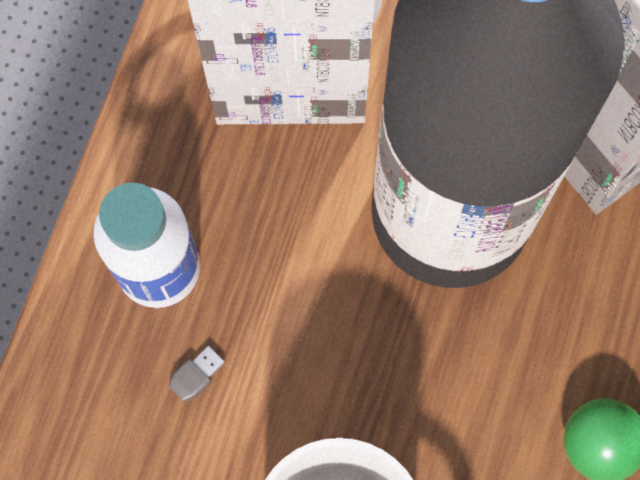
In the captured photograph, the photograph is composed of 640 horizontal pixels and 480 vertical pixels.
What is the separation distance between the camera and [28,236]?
154.9 centimetres

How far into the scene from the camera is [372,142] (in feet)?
2.418

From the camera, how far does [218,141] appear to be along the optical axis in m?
0.738

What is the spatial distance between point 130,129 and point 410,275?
17.6 cm

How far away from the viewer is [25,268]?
1539 millimetres

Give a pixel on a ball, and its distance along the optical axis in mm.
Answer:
[604,440], 653 mm

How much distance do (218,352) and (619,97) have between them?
249 millimetres

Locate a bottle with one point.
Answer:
(147, 245)

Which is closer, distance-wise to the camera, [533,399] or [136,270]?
[136,270]

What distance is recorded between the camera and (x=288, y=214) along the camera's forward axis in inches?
28.60

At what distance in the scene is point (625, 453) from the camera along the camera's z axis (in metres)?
0.653

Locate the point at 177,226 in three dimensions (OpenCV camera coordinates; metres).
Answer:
(-0.069, -0.007, 0.643)

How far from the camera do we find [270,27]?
2.014ft

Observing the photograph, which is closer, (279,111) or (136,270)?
(136,270)

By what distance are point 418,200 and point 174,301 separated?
0.177 metres

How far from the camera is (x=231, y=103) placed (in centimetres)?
70.8

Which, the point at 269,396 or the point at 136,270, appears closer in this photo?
the point at 136,270

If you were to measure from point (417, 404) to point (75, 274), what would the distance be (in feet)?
0.645

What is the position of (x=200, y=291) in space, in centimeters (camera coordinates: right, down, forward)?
(-6.4, 2.8, 71.6)
